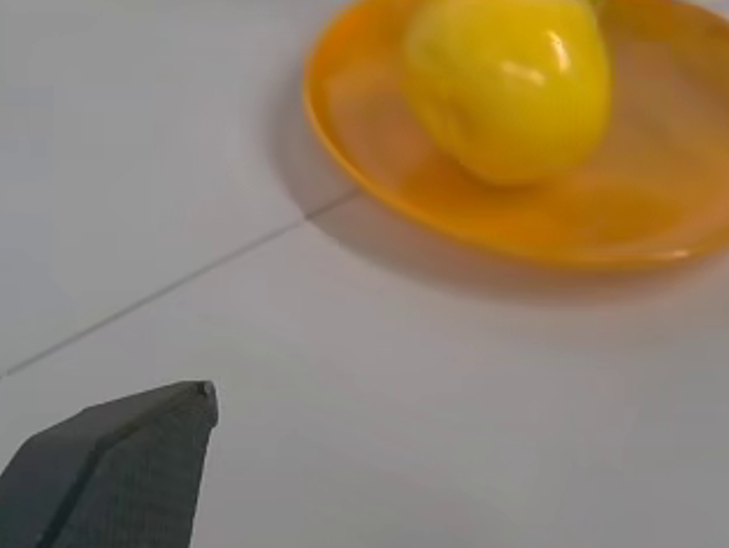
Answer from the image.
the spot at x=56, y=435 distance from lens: 8.1 cm
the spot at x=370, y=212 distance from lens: 31.9 cm
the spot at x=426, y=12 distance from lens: 31.1 cm
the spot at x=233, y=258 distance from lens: 30.2 cm
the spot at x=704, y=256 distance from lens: 30.6 cm
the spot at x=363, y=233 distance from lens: 31.1 cm
